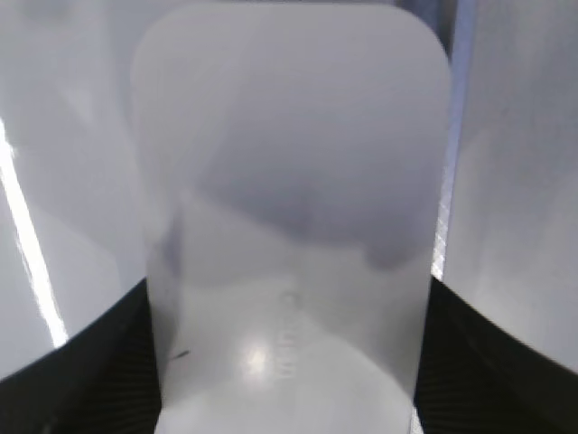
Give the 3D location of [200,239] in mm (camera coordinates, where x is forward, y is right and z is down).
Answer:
(91, -19, 8)

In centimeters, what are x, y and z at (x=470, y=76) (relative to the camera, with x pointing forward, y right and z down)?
(12.6, 5.1, -3.5)

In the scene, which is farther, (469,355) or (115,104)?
(115,104)

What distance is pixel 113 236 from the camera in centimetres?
14.7

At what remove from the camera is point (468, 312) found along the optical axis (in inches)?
3.57

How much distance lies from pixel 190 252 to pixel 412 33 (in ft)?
0.198

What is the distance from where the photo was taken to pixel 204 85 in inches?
3.25

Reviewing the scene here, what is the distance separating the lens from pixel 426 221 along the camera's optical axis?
91 millimetres

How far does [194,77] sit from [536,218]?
0.397ft

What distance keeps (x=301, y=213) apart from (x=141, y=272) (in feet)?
0.284

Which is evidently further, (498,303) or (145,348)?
(498,303)

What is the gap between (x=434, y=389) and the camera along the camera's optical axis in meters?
0.095

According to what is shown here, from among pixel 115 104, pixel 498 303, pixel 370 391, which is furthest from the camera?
pixel 498 303

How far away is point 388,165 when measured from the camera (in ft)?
0.287

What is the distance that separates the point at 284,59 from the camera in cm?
8.1

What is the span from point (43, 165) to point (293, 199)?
90 mm

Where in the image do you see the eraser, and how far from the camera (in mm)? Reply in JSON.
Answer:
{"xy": [289, 198], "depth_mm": 89}

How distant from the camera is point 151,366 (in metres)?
0.097
